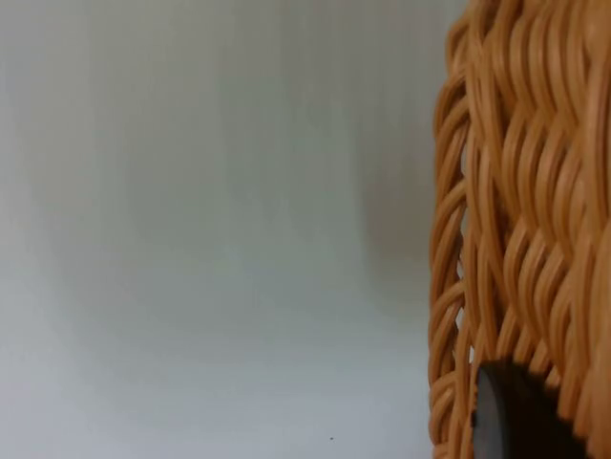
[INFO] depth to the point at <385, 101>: 240 millimetres
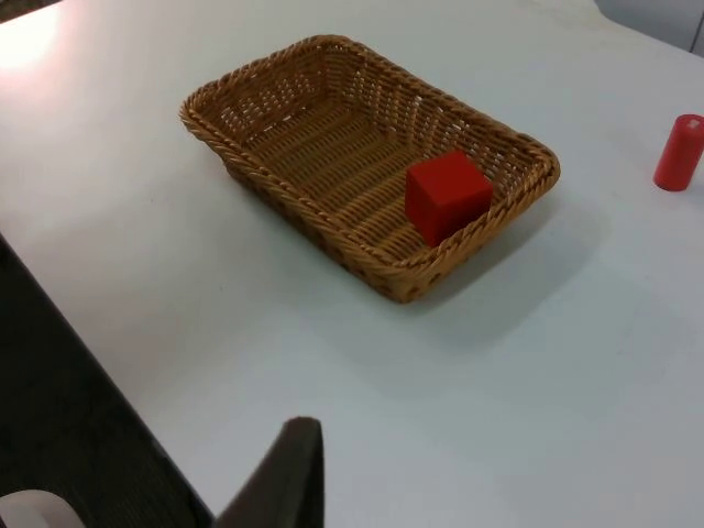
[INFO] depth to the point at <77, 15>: 839 millimetres
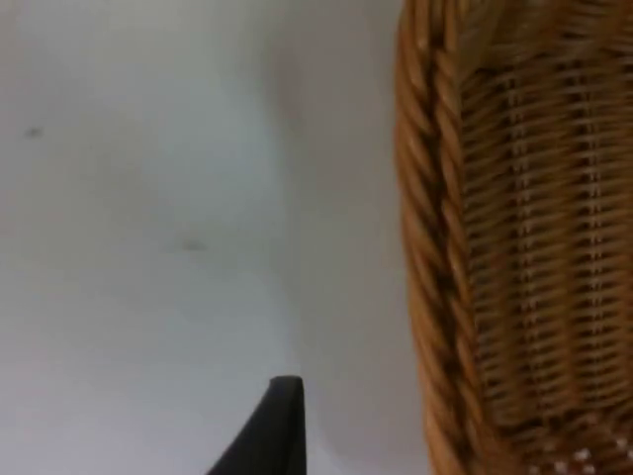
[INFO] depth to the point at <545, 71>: 208 millimetres
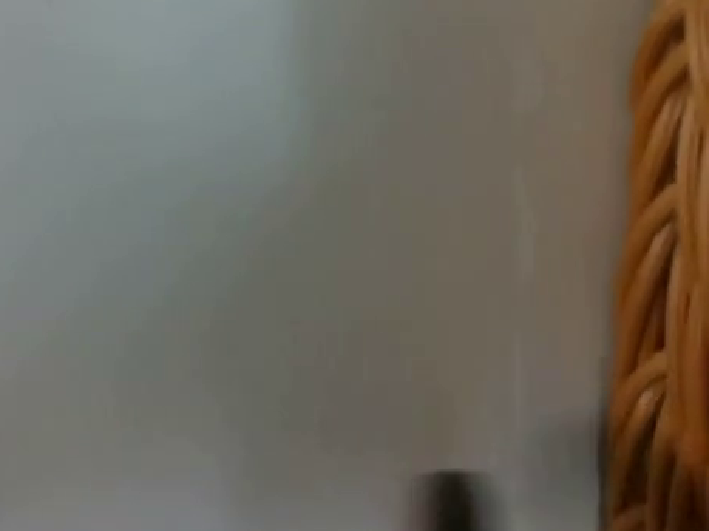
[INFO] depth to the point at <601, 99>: 134 millimetres
